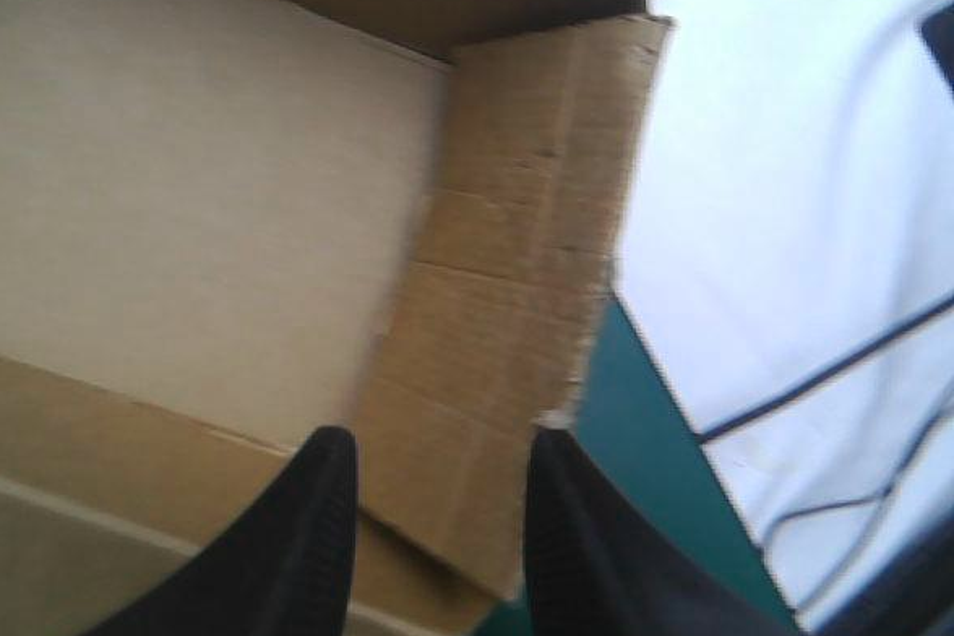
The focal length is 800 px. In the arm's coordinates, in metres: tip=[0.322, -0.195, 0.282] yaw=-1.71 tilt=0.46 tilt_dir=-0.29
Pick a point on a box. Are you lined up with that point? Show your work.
Box: at (231, 216)
Going straight down, the gripper lands at: (397, 402)
Gap right in the picture ≈ -0.064 m
Gap up in the picture ≈ 0.070 m
Picture right, in the arm's axes = (cos(yaw), sin(yaw)) = (cos(-1.71), sin(-1.71)) = (-0.139, -0.990)
Picture up, in the arm's axes = (-sin(yaw), cos(yaw)) = (0.990, -0.139)
Move = gap right * picture right + gap up * picture up = -0.064 * (-0.139, -0.990) + 0.070 * (0.990, -0.139) = (0.078, 0.054) m
New position = tip + move = (0.322, -0.195) + (0.078, 0.054) = (0.400, -0.141) m
Distance to move = sqrt(0.078^2 + 0.054^2) = 0.095 m
Lined up (within 0.02 m)? 0.095 >= 0.02, so no
